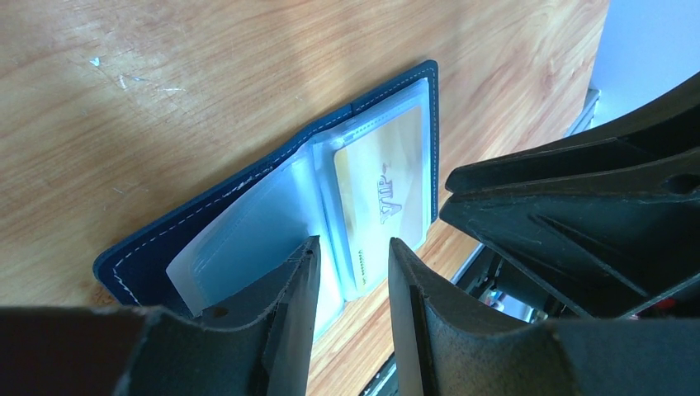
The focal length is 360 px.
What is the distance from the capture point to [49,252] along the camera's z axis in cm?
8.8

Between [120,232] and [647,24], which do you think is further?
[647,24]

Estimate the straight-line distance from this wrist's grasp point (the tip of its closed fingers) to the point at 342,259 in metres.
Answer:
0.019

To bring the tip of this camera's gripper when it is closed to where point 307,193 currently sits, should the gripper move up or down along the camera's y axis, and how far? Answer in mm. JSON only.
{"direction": "up", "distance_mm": 21}

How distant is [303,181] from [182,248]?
0.048 meters

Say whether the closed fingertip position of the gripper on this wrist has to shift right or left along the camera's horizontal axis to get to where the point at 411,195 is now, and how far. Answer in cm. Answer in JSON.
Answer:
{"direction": "right", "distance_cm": 3.0}

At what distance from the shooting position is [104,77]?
8.4 centimetres

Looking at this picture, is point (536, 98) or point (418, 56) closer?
point (418, 56)

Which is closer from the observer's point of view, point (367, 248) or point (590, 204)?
point (590, 204)

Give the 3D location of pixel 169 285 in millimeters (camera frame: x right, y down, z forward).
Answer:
(-56, 25, 106)

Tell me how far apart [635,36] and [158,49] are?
0.529 meters

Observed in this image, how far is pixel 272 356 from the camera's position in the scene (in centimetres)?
6.3

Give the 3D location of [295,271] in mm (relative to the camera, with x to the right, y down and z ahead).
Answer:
(-17, 20, 101)

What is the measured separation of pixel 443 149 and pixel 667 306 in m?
0.131

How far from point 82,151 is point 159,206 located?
2.5cm

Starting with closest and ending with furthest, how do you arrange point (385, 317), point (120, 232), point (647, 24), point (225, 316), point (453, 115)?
point (225, 316)
point (120, 232)
point (453, 115)
point (385, 317)
point (647, 24)

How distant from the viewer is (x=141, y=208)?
101mm

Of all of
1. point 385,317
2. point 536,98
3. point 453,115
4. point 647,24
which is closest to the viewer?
point 453,115

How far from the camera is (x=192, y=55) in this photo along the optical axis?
0.318 ft

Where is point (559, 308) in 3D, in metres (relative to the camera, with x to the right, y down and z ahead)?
(0.183, 0.097, 0.319)

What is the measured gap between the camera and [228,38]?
0.102 metres

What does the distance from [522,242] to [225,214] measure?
117 millimetres

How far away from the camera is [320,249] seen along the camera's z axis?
0.508 feet

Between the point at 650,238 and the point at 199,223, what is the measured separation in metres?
0.155

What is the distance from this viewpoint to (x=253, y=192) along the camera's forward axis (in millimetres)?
121

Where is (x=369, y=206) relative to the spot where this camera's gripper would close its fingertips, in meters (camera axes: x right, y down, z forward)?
(0.007, -0.015, 0.010)

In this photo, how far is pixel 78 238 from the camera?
3.63 inches
